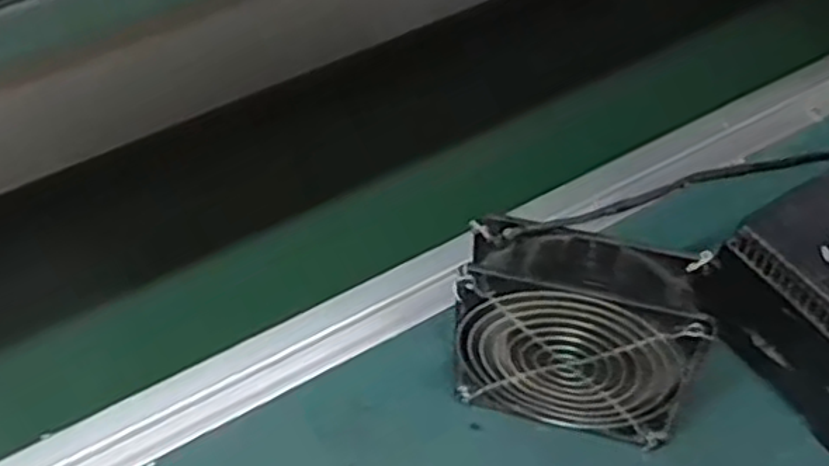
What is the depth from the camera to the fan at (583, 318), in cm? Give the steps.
Edge pixels: (455, 284), (710, 344)
True span parallel to the image plane ≈ 13.6 cm
Span in pixels = √((710 - 455)² + (344 - 284)²) = 262 px
Focal length ≈ 850 px
Distance from the camera = focal length × true span / span in pixels = 850 × 13.6 / 262 = 44.1 cm
